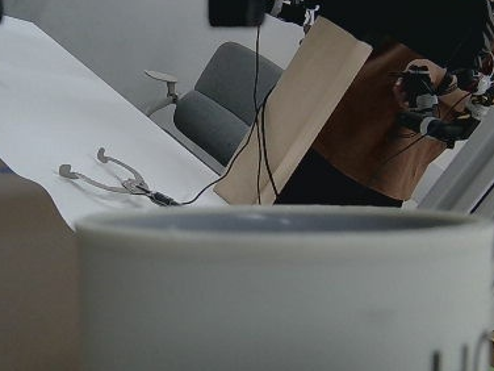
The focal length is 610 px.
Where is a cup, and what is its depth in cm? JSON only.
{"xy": [285, 357], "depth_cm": 11.5}
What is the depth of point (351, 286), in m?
0.117
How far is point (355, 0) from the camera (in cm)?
106.7
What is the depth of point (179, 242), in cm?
11.7
